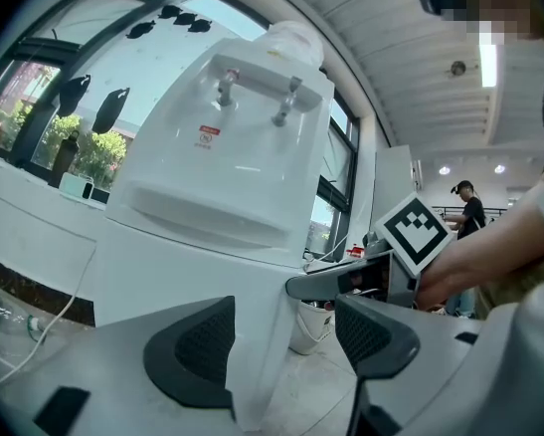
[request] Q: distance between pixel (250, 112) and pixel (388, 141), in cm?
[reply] 308.0 centimetres
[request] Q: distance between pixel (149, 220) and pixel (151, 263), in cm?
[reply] 5.3 centimetres
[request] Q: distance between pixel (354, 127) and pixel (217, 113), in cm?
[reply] 243.6 centimetres
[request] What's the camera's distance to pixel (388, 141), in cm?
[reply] 211.9 centimetres
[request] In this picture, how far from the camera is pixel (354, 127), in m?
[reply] 1.894 metres
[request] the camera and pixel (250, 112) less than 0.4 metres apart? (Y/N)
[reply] Y
